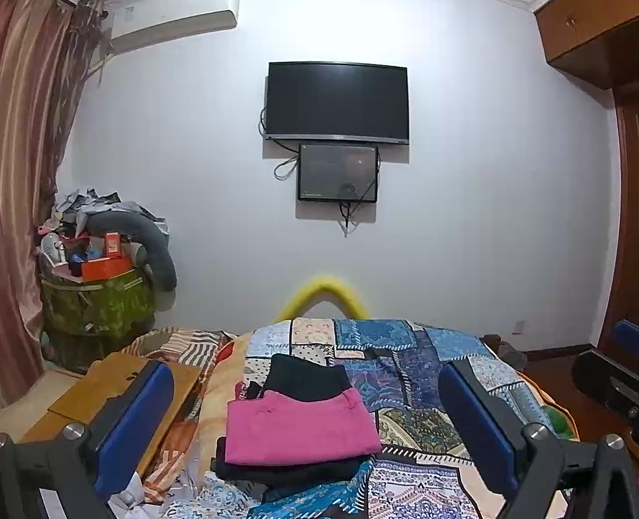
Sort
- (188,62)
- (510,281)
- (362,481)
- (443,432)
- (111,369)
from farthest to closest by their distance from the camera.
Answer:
(510,281) > (188,62) > (111,369) > (443,432) > (362,481)

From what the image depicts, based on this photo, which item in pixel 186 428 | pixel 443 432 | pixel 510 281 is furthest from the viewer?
pixel 510 281

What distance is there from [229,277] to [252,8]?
1598mm

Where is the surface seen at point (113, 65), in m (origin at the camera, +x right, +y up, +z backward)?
(-1.309, 1.286, -1.466)

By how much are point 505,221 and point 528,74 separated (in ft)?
3.305

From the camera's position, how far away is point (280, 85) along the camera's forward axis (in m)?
1.440

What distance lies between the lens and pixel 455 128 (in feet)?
5.040

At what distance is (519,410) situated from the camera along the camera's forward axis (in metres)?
0.565

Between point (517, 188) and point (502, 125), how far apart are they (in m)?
0.381

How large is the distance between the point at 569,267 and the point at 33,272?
3.260m

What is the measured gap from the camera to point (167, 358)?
2.988ft

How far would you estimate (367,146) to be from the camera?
1.498 metres

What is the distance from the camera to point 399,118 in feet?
4.800

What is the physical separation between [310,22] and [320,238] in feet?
4.096

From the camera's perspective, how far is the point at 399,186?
62.98 inches

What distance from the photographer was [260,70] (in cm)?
149.3

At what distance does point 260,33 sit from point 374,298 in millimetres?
1627

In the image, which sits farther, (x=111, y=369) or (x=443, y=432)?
(x=111, y=369)

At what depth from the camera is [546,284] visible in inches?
66.71

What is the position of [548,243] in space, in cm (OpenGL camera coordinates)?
(145.2, 11.9, -164.4)

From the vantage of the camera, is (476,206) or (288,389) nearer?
(288,389)

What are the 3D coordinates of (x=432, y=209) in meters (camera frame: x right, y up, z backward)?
(0.603, 0.270, -1.618)

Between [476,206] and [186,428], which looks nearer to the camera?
[186,428]
